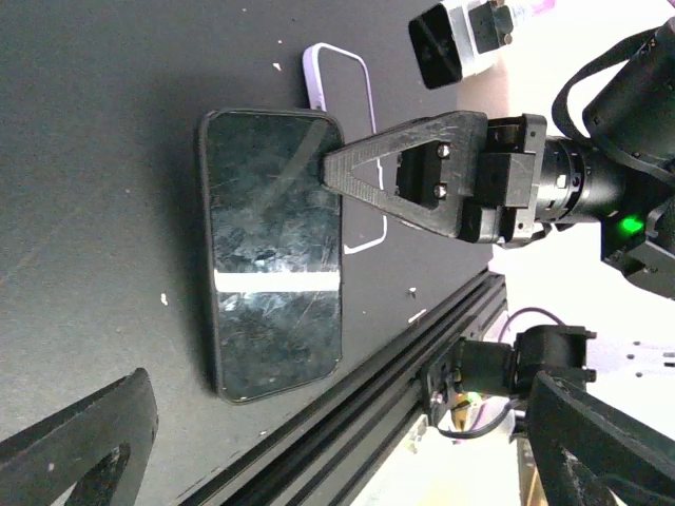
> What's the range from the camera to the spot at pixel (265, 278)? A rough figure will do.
approximately 0.21 m
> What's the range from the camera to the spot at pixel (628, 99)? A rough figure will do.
approximately 0.21 m
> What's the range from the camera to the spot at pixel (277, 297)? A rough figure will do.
approximately 0.22 m
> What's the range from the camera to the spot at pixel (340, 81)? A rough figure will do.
approximately 0.31 m
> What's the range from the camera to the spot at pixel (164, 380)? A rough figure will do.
approximately 0.19 m
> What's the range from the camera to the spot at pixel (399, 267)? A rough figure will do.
approximately 0.41 m
